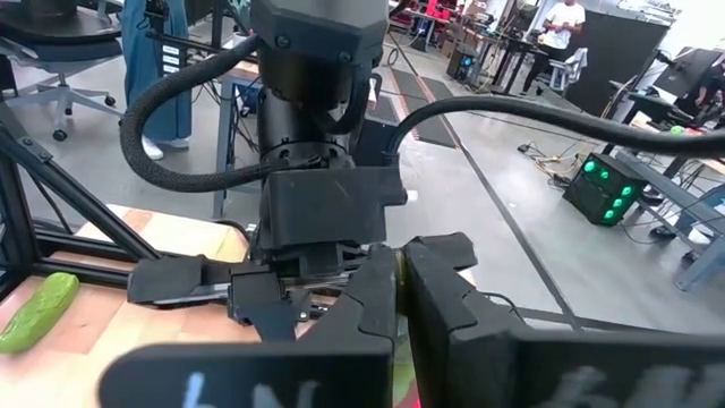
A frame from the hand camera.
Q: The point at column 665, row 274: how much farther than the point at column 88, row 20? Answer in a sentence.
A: It's 0.43 m deeper.
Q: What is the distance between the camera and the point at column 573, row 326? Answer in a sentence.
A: It's 2.03 m away.
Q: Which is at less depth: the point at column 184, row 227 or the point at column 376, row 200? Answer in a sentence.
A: It looks like the point at column 376, row 200 is nearer.
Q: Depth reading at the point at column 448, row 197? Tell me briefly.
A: 2.95 m or so.
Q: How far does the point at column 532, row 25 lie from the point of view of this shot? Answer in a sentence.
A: The point at column 532, row 25 sits about 5.24 m away.
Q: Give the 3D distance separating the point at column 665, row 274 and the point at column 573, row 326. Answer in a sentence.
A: They're about 1.38 m apart.
